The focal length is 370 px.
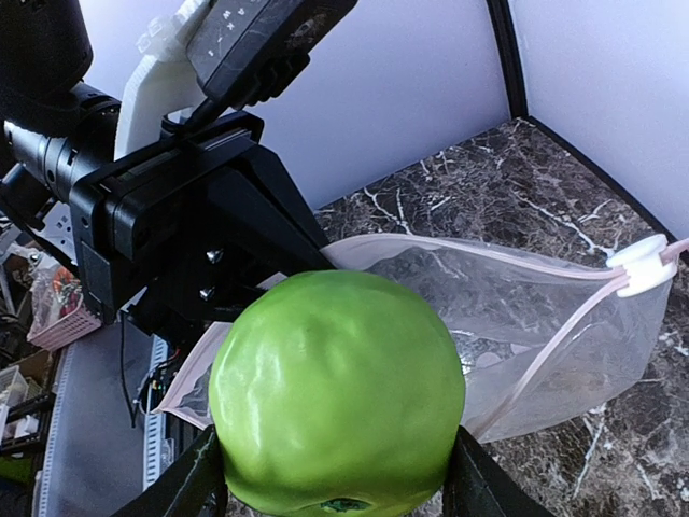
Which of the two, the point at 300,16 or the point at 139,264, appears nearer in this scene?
the point at 300,16

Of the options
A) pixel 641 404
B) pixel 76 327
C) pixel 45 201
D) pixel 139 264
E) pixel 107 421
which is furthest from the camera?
pixel 76 327

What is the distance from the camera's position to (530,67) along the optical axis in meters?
0.557

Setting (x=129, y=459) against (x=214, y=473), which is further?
(x=129, y=459)

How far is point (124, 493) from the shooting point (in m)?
0.446

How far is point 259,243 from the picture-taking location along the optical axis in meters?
0.120

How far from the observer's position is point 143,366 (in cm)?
61.6

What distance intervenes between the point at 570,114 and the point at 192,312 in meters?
0.652

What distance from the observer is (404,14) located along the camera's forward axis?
522 mm

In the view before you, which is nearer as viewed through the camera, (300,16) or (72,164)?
(300,16)

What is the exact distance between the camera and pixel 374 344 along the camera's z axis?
0.081 m

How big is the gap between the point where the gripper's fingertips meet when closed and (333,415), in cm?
3.0

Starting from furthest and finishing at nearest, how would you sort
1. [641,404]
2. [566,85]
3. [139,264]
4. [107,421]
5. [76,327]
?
[76,327] > [107,421] > [566,85] > [641,404] > [139,264]

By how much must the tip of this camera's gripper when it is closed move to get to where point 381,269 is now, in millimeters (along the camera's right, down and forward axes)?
(16, -48, 37)

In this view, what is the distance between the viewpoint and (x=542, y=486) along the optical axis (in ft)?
0.900

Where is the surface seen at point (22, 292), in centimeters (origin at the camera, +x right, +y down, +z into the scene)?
(-304.6, 32.2, 269.5)

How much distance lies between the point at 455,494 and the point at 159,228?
0.379ft

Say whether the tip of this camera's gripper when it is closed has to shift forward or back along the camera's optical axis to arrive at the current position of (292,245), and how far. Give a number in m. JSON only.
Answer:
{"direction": "forward", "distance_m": 0.030}

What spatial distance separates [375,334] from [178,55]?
0.321 ft

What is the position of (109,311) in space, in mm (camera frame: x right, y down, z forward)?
(-86, 20, 122)

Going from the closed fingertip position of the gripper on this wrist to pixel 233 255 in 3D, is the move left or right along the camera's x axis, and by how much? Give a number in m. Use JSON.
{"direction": "left", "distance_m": 0.039}

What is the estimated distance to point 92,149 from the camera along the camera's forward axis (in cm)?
12.3

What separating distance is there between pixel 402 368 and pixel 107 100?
0.556 ft

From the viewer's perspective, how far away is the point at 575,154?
51.6 cm

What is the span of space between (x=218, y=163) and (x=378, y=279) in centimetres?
6.9

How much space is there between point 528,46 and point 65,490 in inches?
47.79

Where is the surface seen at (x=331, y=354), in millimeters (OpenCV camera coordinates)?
(-1, 21, 79)
